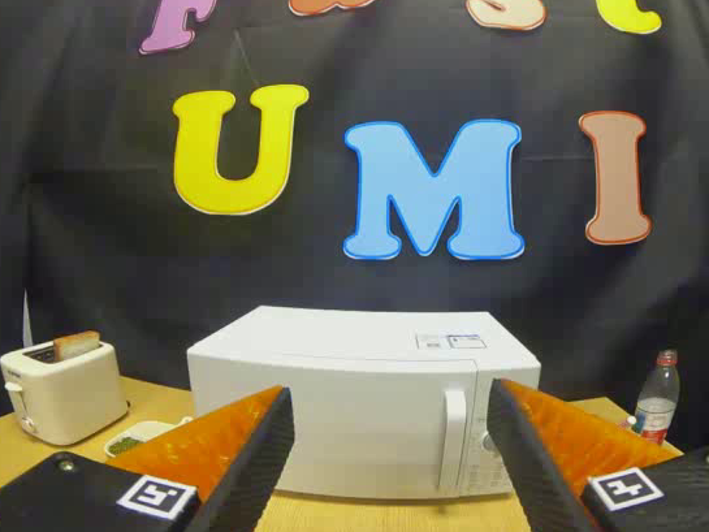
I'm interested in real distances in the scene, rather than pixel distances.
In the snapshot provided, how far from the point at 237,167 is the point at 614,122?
754 mm

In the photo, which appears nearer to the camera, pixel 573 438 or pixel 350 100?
pixel 573 438

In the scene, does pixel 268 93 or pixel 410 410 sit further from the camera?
pixel 268 93

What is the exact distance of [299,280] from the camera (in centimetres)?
79.6

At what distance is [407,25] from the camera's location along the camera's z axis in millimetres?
739

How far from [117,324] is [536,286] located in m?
0.884

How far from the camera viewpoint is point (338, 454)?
0.439m

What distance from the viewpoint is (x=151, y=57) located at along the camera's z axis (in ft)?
2.729

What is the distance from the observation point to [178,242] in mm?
828

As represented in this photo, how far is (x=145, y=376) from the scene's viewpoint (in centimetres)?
86.0

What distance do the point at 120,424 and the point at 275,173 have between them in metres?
0.623

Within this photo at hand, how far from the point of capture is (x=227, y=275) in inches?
32.17

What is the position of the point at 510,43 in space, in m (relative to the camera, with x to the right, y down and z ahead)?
(0.312, -0.510, 0.706)

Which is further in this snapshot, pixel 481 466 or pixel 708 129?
pixel 708 129

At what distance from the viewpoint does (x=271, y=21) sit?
0.789 m

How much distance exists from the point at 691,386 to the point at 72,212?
141.7 cm

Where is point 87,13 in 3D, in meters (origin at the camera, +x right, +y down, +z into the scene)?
(-0.824, -0.814, 0.857)
